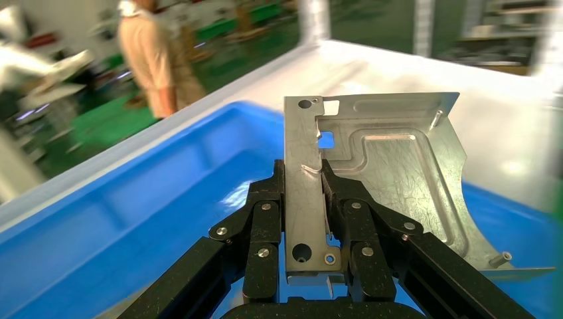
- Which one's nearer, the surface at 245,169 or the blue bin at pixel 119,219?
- the blue bin at pixel 119,219
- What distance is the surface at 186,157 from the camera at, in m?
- 0.345 m
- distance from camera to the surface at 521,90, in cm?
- 47.4 cm
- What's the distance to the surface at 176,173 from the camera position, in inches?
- 13.5 in
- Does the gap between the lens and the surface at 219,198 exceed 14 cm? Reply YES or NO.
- YES
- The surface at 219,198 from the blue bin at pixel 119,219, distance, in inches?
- 4.2 in
